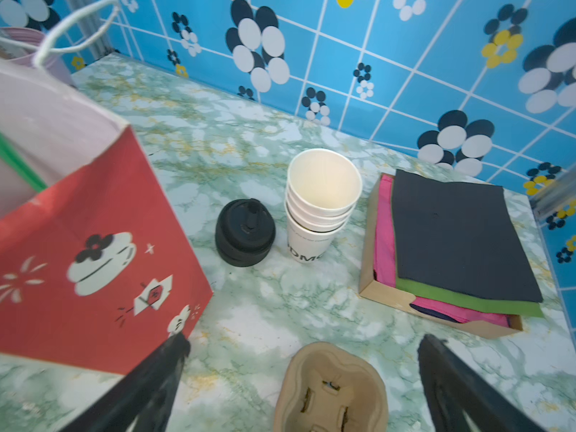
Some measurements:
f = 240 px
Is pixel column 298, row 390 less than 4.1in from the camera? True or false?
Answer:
false
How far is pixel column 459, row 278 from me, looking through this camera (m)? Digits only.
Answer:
0.344
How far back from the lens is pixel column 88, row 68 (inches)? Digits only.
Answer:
24.4
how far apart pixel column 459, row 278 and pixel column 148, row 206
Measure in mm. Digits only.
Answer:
399
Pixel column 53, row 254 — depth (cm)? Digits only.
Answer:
12.7
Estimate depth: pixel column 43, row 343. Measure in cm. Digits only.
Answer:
14.8
